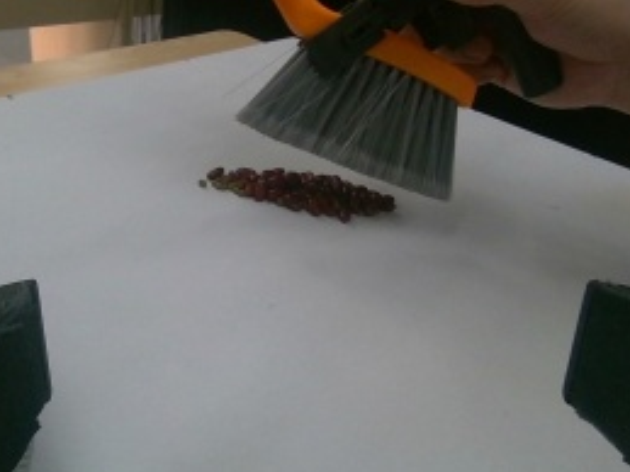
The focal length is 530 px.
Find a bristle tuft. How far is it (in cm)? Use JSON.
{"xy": [366, 118], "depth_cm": 30.8}
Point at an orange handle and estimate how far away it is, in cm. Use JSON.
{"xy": [400, 52], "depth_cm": 29.5}
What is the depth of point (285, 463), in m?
0.209
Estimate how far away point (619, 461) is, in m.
0.238
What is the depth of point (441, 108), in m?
0.315
